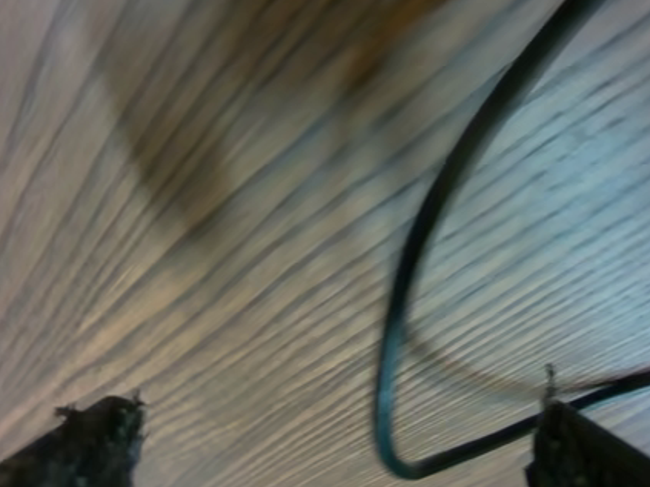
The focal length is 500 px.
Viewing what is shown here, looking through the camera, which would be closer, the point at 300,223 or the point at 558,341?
the point at 300,223

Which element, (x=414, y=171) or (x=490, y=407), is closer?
(x=414, y=171)

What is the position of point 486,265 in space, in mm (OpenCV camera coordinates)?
(44, 6, 134)

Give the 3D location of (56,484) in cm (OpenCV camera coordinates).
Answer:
(-3.6, 3.2, 6.8)

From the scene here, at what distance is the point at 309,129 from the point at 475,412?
128 millimetres

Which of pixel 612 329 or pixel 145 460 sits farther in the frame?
pixel 145 460

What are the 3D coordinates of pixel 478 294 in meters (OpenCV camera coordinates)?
(0.044, 0.015, 0.142)

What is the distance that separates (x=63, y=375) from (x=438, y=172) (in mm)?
142

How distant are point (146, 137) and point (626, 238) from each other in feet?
0.398

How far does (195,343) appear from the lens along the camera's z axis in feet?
0.520

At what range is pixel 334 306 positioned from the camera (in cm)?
14.6

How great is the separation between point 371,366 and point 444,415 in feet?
0.138

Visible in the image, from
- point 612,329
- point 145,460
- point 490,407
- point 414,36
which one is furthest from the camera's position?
point 145,460

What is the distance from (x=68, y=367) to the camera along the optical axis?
0.169 metres

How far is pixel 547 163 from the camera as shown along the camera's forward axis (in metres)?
0.113

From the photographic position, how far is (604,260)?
0.434 ft

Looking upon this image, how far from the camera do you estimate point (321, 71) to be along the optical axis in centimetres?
10.1

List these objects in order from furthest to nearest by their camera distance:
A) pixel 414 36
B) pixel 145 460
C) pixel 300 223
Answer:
pixel 145 460
pixel 300 223
pixel 414 36

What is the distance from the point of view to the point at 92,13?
0.310 ft

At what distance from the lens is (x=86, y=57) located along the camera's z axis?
10.0 centimetres

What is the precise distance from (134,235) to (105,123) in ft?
0.104

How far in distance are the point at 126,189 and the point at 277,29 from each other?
0.176ft

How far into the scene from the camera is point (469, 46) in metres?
0.097
